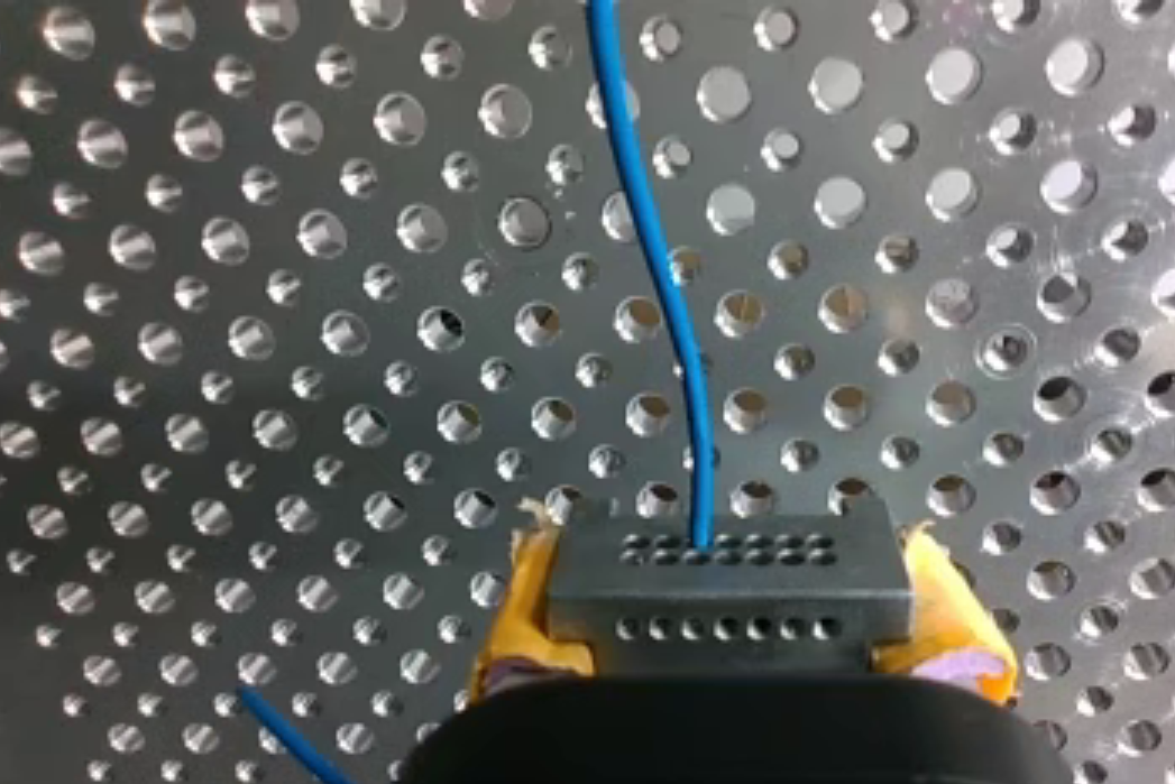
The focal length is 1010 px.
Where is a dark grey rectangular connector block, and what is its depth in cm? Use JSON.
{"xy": [772, 603], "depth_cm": 11.2}
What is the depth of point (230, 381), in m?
0.21
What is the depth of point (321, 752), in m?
0.25
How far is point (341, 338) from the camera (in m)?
0.21
